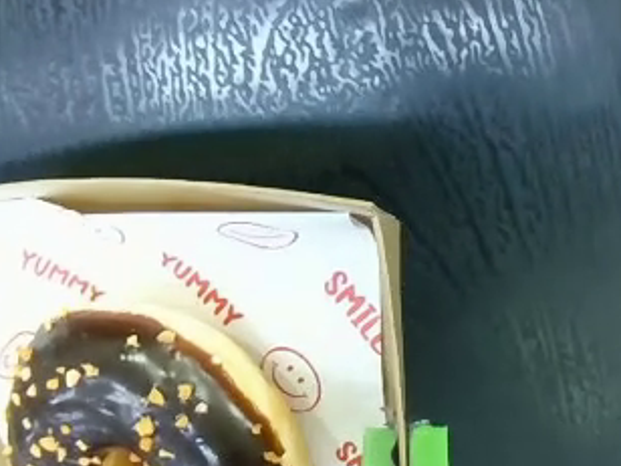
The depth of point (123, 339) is 16 cm.
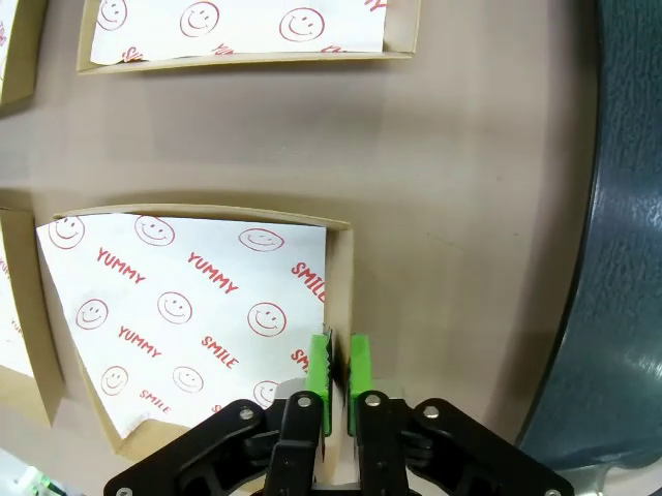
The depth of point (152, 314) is 16 cm.
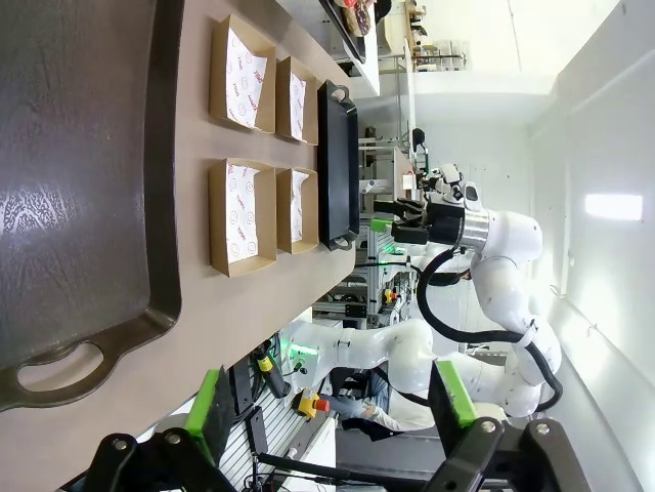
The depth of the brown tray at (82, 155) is 25 cm.
